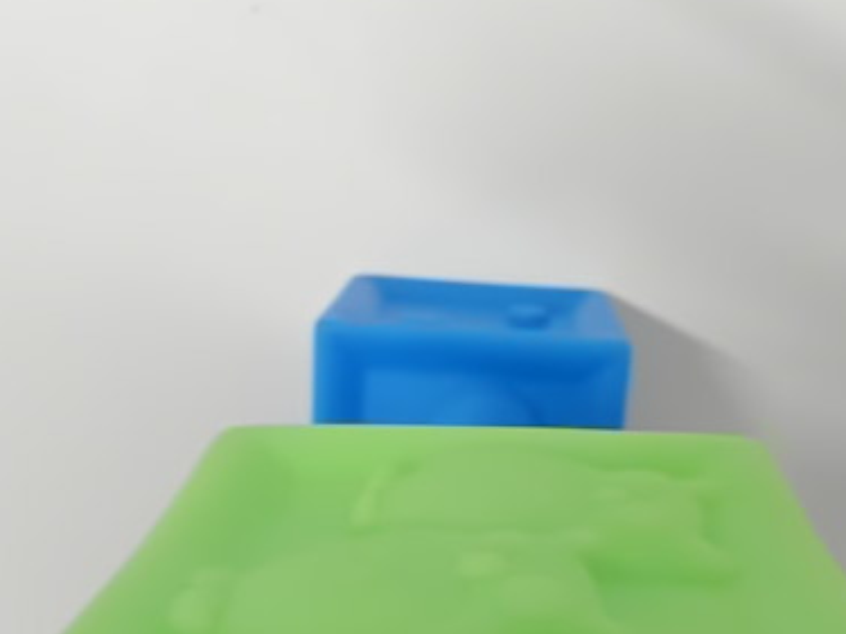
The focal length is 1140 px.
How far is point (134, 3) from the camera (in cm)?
22.4
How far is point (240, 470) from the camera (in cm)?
9.7
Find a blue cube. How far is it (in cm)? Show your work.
Pixel: (413, 350)
Endpoints: (317, 348), (630, 354)
Size in the image = sqrt((630 - 317)**2 + (354 - 348)**2) = 313 px
True size ~ 5.3 cm
Distance from the camera = focal length * true size / size in the image = 1140 * 5.3 / 313 = 19.3 cm
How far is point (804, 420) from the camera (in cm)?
24.7
